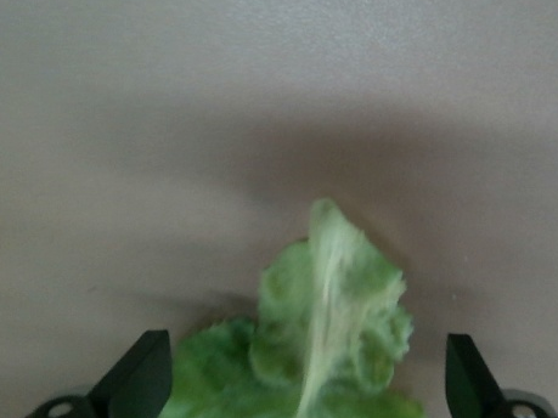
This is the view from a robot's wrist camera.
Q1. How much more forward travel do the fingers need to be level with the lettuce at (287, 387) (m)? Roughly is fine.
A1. 0.02m in the pointing direction.

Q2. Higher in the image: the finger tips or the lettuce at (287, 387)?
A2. The finger tips are higher in the image.

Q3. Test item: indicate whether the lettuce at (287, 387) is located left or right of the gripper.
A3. Going by the photo, left.

